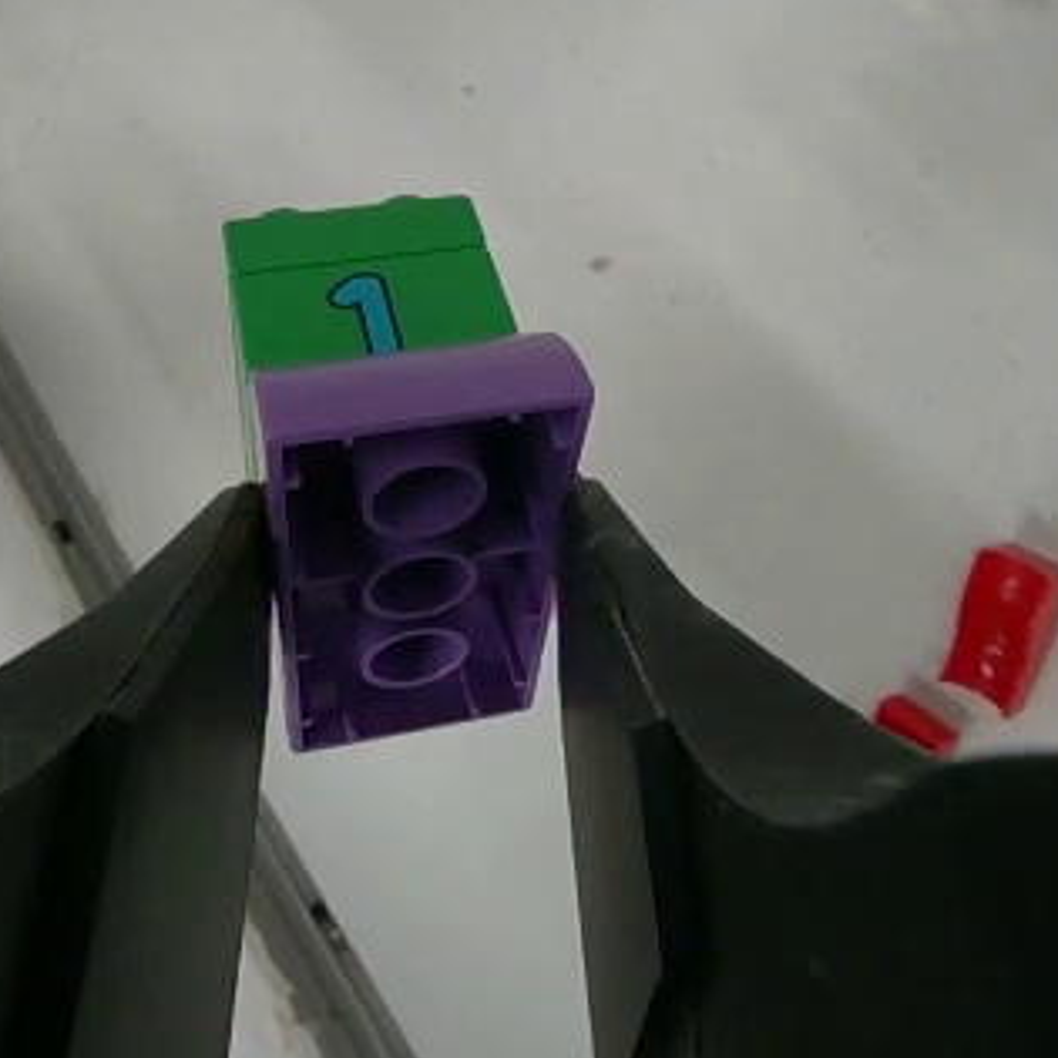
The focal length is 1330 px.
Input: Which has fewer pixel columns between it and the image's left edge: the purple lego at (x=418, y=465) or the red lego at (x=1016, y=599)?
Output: The purple lego.
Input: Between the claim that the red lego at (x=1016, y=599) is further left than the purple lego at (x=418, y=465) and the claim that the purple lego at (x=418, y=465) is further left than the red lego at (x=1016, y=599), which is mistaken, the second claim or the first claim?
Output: The first claim.
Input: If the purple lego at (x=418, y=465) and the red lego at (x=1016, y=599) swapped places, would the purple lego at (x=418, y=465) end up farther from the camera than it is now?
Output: Yes.
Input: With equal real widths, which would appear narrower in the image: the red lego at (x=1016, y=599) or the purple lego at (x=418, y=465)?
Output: The red lego.
